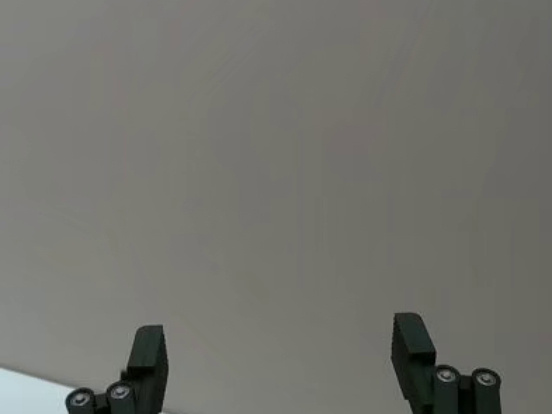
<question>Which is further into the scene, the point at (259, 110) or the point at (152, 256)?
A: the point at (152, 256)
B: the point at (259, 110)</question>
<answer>A</answer>
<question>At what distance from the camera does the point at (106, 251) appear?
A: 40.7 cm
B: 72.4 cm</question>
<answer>A</answer>
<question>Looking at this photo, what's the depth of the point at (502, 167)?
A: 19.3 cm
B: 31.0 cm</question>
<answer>B</answer>
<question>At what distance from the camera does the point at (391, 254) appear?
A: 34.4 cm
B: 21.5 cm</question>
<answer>A</answer>
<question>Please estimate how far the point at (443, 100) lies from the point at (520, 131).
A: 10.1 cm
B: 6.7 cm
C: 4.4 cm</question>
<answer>C</answer>
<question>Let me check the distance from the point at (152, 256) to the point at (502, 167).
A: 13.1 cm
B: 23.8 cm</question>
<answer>B</answer>
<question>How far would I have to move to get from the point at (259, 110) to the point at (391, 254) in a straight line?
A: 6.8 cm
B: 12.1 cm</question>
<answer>B</answer>
